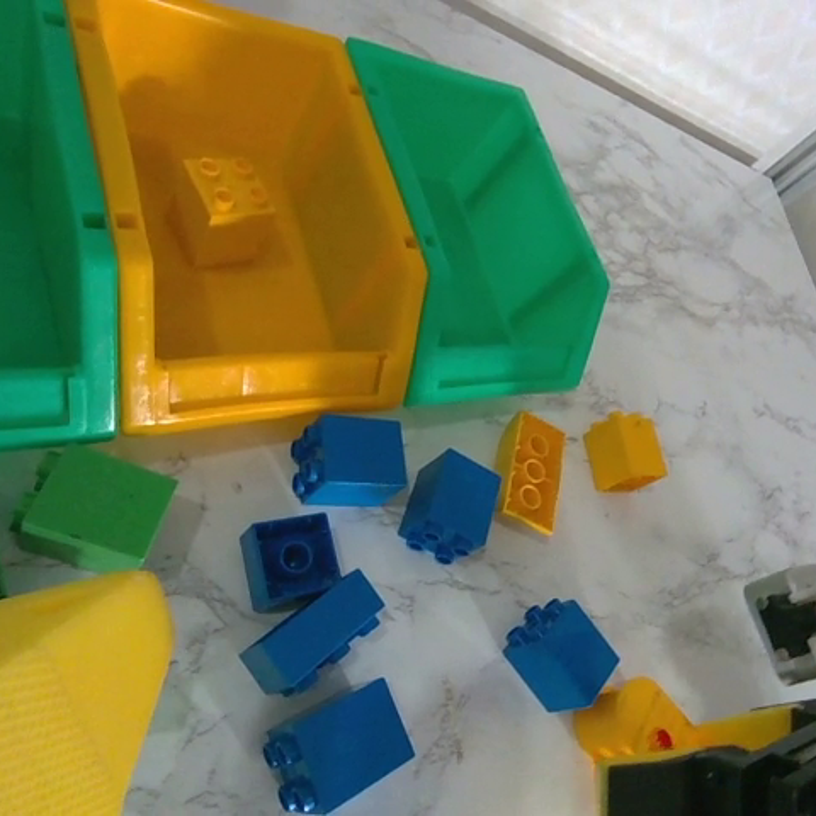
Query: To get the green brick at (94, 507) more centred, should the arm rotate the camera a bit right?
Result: no
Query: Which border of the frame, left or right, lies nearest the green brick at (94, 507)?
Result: left
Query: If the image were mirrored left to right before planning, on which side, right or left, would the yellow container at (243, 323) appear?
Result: right
